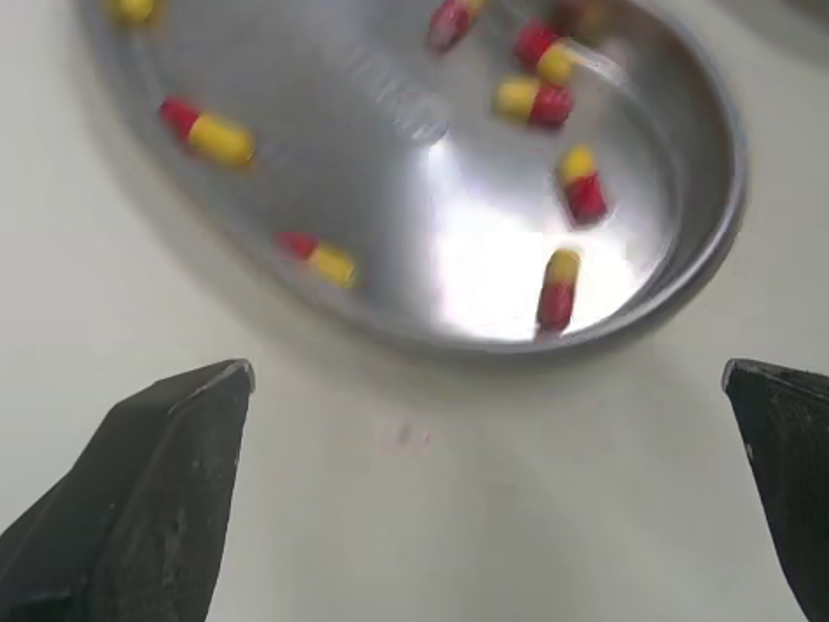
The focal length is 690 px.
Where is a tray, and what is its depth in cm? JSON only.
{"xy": [385, 158], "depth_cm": 16.9}
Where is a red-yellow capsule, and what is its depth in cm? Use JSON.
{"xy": [327, 259], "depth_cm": 15.4}
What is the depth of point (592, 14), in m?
0.173
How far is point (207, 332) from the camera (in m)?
0.152
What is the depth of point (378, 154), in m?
0.169
